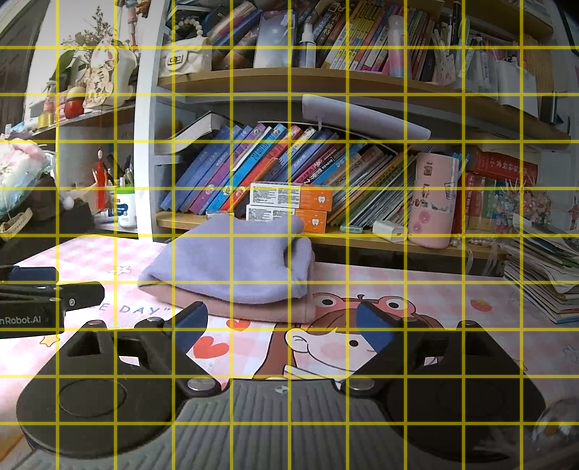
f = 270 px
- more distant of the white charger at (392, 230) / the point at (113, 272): The white charger at (392, 230).
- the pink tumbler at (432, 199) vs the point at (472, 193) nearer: The pink tumbler at (432, 199).
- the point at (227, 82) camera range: 17.7in.
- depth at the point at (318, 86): 17.5in.
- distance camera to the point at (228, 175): 21.0in.
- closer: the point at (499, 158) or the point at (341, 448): The point at (341, 448).
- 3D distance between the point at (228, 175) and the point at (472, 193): 21.3in.
